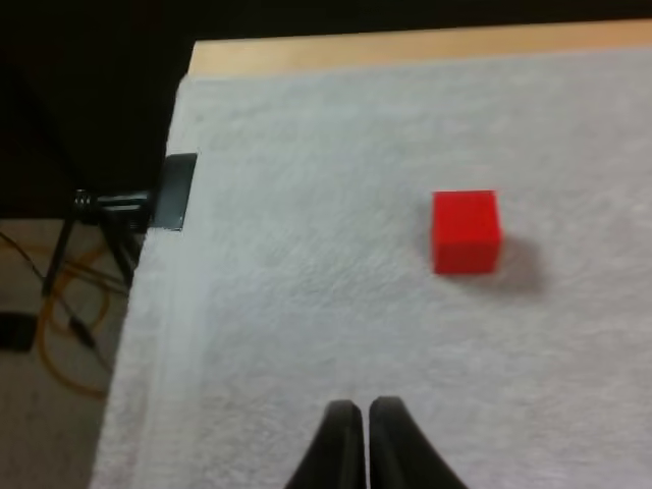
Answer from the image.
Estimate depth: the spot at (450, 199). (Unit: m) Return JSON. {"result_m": 0.377}
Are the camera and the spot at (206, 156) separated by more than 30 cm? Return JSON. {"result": true}
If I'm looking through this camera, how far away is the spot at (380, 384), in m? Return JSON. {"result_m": 0.350}
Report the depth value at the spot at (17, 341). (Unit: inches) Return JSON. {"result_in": 51.4}
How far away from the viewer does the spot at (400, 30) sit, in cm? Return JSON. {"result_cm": 52.8}
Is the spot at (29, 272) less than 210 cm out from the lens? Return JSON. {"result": true}
